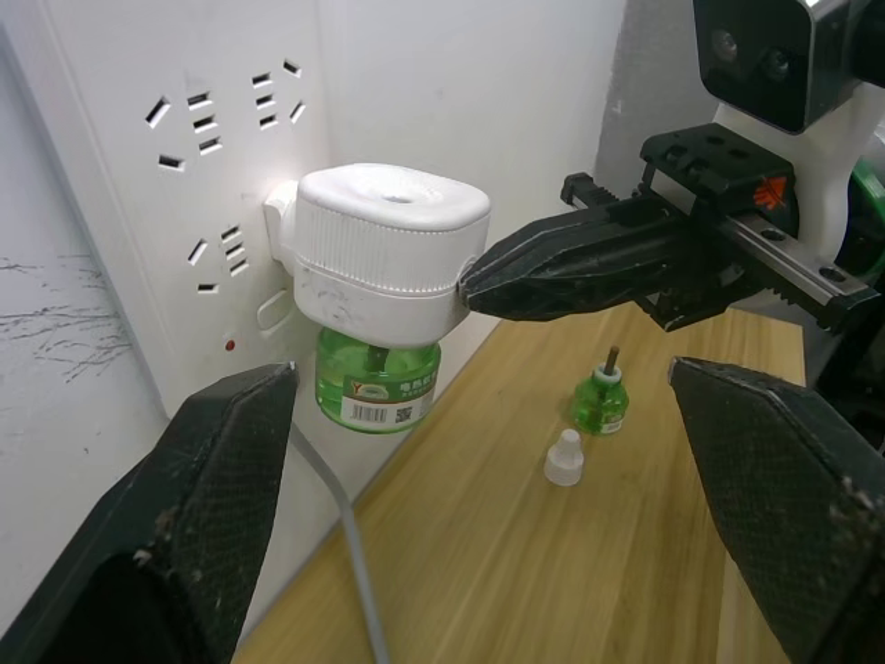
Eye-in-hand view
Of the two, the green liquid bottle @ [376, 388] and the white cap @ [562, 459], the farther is the white cap.
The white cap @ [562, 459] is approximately 25 mm in width.
